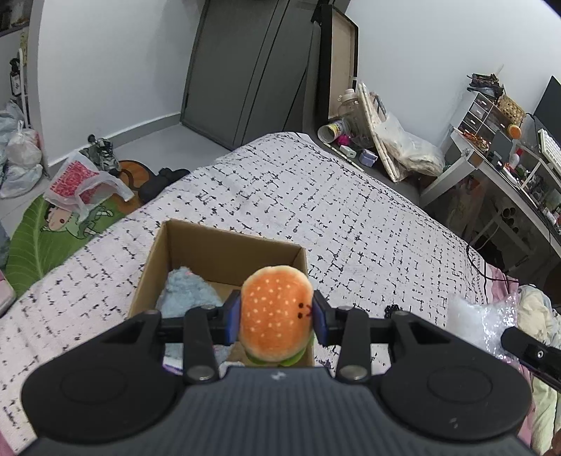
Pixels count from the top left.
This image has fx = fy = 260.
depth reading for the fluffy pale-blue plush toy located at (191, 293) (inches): 9.2
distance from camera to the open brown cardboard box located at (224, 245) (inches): 11.0
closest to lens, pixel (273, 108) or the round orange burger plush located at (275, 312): round orange burger plush located at (275, 312)
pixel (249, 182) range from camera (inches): 19.1
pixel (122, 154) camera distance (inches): 45.8
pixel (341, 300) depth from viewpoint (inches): 14.2
